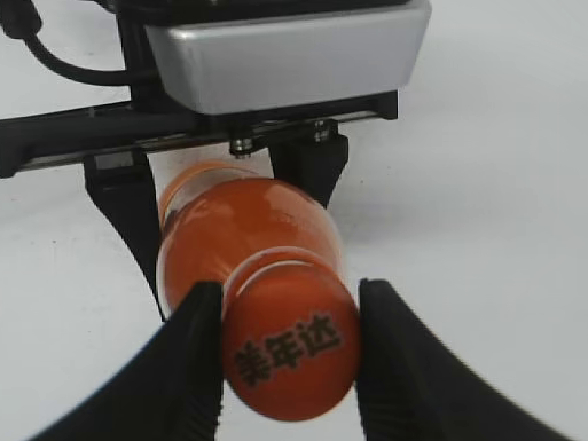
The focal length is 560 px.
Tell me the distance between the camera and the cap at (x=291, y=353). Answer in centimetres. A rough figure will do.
10 cm
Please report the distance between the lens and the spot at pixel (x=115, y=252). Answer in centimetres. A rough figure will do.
34 cm
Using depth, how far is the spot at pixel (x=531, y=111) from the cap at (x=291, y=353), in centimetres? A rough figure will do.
36 cm
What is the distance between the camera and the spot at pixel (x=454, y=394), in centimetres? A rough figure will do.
8 cm
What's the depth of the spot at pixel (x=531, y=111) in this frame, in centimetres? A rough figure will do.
40 cm
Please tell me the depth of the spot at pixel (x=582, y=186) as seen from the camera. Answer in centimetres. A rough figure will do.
42 cm
